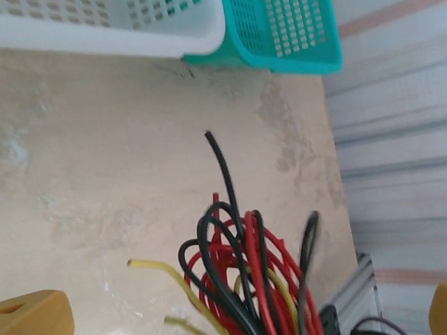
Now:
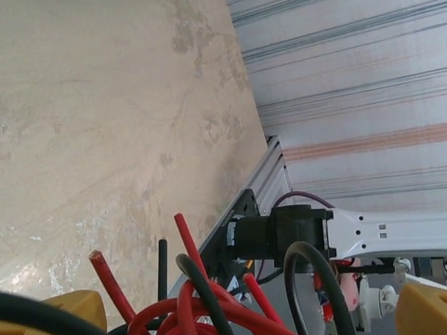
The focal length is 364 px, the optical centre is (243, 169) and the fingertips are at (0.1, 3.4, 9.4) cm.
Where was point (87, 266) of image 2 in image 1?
out of view
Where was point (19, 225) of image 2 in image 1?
[129, 301]
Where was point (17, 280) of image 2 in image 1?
out of view
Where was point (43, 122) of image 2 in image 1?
[164, 221]
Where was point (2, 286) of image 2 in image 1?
out of view
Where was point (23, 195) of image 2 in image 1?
[138, 277]
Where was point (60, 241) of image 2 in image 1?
[155, 321]
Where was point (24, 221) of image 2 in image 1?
[134, 298]
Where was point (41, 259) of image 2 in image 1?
[138, 332]
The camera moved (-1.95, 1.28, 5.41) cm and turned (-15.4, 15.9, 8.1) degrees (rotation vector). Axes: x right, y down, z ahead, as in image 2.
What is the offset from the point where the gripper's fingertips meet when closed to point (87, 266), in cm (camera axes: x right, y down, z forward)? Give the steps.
In image 1: out of view, so can't triangulate
Depth by eye ≈ 30.7 cm
Right of the camera ≈ -13.3 cm
Down from the camera ≈ 8.3 cm
From the fingertips = (right, down, depth) - fingertips = (-13.3, 8.3, 30.7) - (0.1, 3.4, 9.4) = (-13.4, 4.9, 21.3) cm
Is that point where the fingertips would close? no
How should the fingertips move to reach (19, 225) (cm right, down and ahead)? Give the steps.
In image 1: (129, 301)
Lens distortion: small, but the parallax is too slight for a reliable depth
Depth by eye ≈ 25.8 cm
Right of the camera ≈ -16.1 cm
Down from the camera ≈ 4.1 cm
From the fingertips = (right, down, depth) - fingertips = (-16.1, 4.1, 25.8) - (0.1, 3.4, 9.4) = (-16.2, 0.7, 16.4) cm
Is that point where the fingertips would close? no
